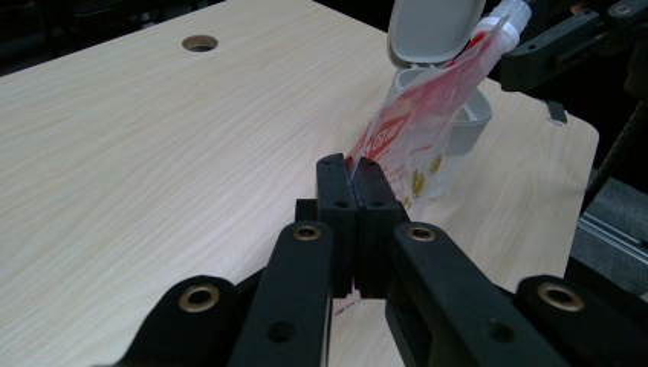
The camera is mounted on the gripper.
<question>I'd like to know which is nearer the camera: the surface at (332, 242) or the small white container near (471, 132).</question>
<answer>The surface at (332, 242).</answer>
<question>Looking from the camera, how much further away is the surface at (129, 51) than the surface at (370, 193)?</question>
<answer>34.8 centimeters.</answer>
<question>Any idea how far the small white container near (471, 132) is from the surface at (332, 242)?</question>
<answer>23.0 centimeters.</answer>
<question>quick q: the surface at (130, 204) farther from cam than the surface at (350, 127)?</question>
<answer>No.</answer>
<question>Please tell me the depth of the surface at (269, 142) as seen from the camera.</question>
<answer>35.9 centimeters.</answer>
<question>Give the depth of the surface at (174, 227) relative to the camera.</question>
<answer>28.2 centimeters.</answer>
